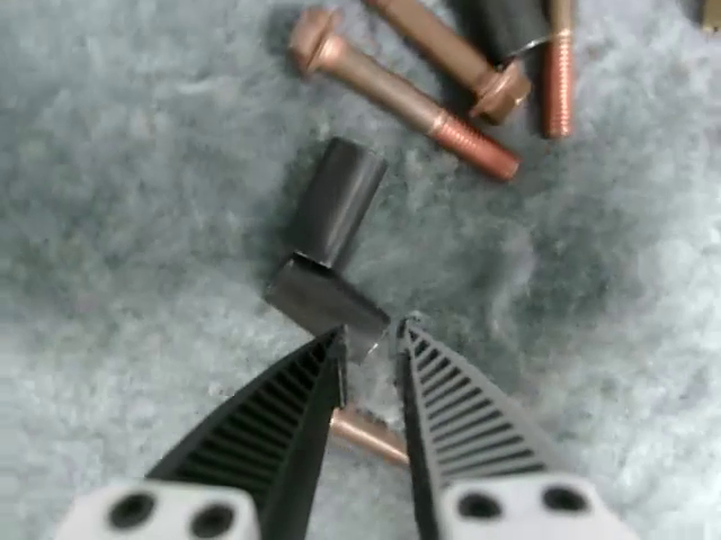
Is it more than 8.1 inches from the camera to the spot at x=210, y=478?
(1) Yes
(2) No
(2)
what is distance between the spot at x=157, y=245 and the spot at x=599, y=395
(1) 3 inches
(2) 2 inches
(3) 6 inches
(3)
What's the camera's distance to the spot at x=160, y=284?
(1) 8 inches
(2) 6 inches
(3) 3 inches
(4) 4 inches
(2)
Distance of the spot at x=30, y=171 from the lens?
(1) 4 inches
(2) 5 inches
(2)
